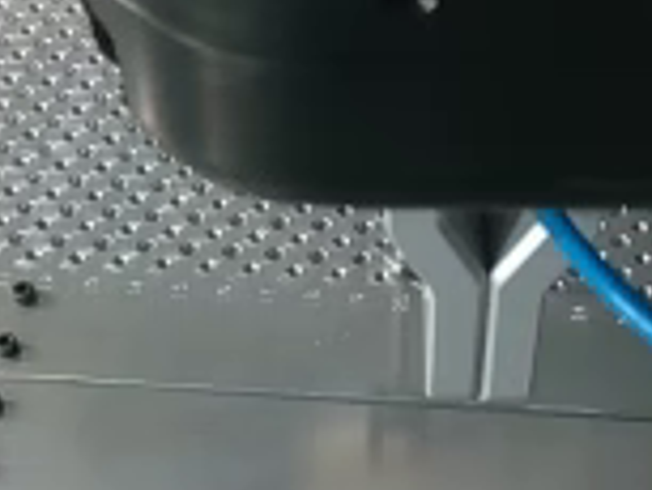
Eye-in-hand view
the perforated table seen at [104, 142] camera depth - 65 cm
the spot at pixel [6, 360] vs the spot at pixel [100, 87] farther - the spot at pixel [100, 87]
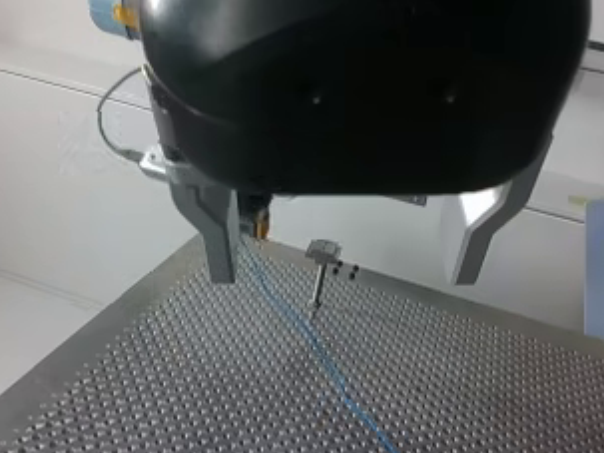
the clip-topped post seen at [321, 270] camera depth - 90 cm
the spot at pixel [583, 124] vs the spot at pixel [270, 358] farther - the spot at pixel [583, 124]
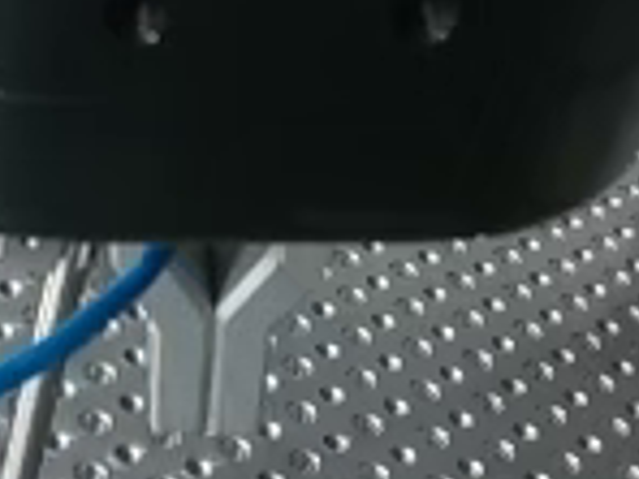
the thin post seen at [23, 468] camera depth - 28 cm
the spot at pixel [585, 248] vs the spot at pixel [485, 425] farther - the spot at pixel [585, 248]
